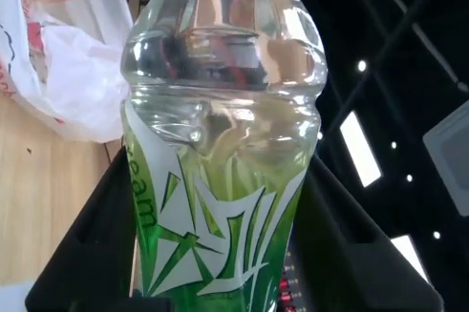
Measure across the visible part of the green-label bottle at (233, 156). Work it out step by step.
True span ~ 5.4 cm
Edge pixels: (127, 156), (311, 156)
Span in pixels = 311 - 127 = 184 px
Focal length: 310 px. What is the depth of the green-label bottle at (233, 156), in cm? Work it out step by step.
Distance from the camera = focal length * true span / span in pixels = 310 * 5.4 / 184 = 9.1 cm
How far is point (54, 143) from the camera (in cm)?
32.7
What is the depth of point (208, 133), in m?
0.082
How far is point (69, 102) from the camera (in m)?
0.224
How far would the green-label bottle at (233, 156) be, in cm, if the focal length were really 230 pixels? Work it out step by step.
Distance from the camera = focal length * true span / span in pixels = 230 * 5.4 / 184 = 6.8 cm
